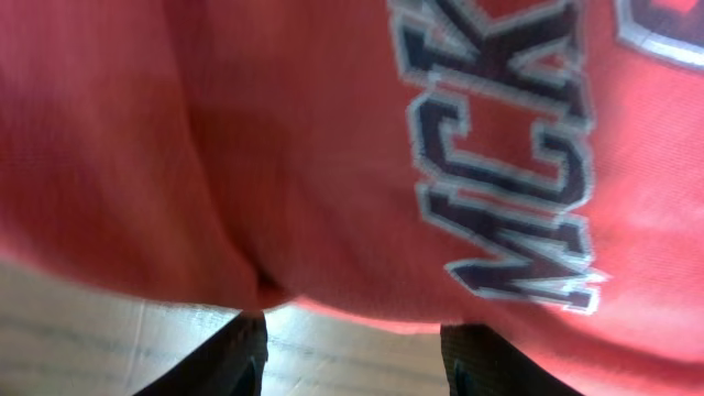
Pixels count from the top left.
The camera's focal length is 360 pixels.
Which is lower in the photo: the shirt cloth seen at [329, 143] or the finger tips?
The finger tips

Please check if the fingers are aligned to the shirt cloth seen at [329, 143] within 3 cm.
No

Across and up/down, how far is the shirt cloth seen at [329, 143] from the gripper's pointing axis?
0.5 cm to the left, then 4.8 cm up

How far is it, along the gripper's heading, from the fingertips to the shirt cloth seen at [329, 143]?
0.7 cm

